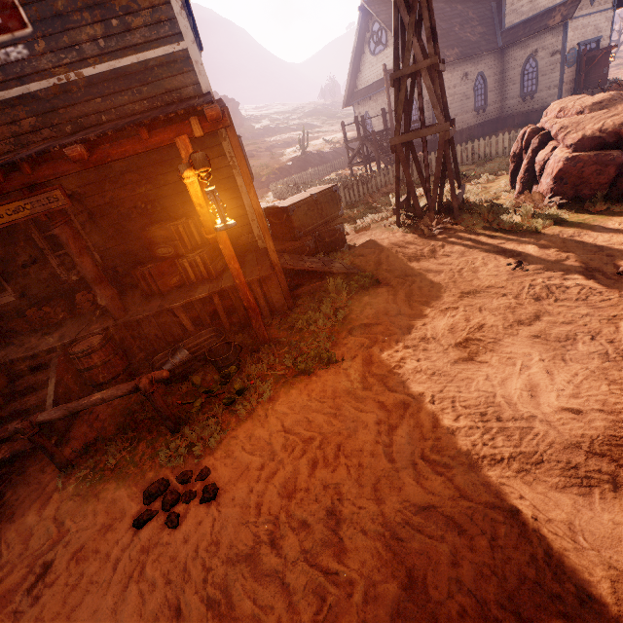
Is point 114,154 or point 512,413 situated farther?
point 114,154

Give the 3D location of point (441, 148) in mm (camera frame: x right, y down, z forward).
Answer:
(3267, -4100, 7832)

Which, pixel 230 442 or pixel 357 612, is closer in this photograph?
pixel 357 612

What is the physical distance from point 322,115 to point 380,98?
131 feet

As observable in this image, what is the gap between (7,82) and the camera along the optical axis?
217 inches

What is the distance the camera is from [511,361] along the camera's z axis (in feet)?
12.3

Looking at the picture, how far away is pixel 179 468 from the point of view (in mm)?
3713

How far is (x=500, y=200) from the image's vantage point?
917 cm

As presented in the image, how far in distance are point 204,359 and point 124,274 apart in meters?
3.57

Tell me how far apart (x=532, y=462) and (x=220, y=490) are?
302cm

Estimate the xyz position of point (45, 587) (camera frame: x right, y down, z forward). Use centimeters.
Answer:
(-249, 258, 291)

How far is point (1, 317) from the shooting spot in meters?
7.06

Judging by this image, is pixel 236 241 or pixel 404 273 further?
pixel 236 241

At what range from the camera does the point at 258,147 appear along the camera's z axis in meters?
38.9

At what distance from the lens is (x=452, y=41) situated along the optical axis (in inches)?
793

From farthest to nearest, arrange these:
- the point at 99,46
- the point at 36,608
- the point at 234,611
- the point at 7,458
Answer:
the point at 99,46 → the point at 7,458 → the point at 36,608 → the point at 234,611

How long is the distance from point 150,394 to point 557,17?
27019 millimetres

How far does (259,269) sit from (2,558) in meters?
5.06

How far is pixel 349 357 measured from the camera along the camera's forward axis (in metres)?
4.69

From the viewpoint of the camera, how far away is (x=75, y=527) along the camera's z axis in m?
3.39

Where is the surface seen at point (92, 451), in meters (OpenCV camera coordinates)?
(-3.03, 1.94, 4.32)

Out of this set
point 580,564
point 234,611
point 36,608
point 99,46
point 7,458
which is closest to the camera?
point 580,564

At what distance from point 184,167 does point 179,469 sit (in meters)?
3.42
